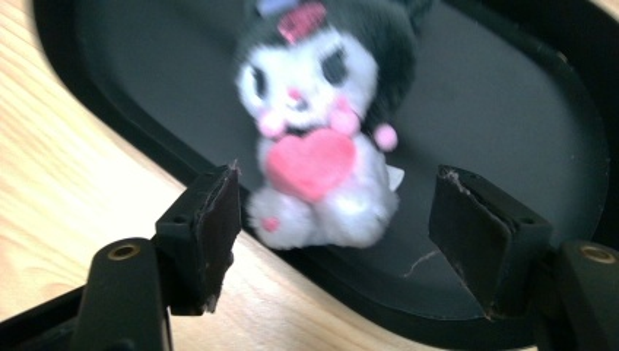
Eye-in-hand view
camera range to the plush toy located at (321, 138) = 10.8 cm
camera range to the spot at pixel (174, 82) = 16.8 cm
camera range to the spot at pixel (272, 259) = 15.7 cm
